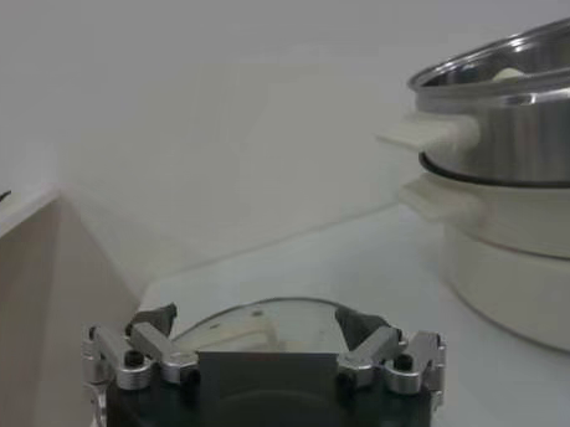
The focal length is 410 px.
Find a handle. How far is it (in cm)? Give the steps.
Position in the image: (426, 132)
Edge pixels: (388, 132), (479, 132)
Apparent size = 479 − 388 = 91 px
True size ≈ 7.1 cm
Depth = focal length × true size ÷ apparent size = 410 × 7.1 ÷ 91 = 32.0 cm
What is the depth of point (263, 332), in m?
0.376
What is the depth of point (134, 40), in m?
0.585
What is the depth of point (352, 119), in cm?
62.3
